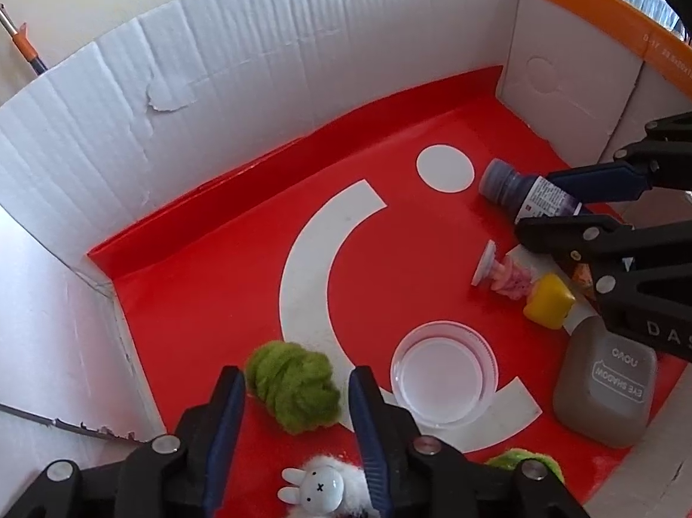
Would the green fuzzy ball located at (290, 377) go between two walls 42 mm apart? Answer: yes
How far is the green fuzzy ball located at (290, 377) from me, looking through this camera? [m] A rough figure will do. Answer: About 0.12 m from the camera.
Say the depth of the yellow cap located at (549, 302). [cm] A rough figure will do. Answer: Estimated at 12 cm.
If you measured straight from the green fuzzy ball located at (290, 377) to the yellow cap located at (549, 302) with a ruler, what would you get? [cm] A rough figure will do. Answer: It's about 11 cm.
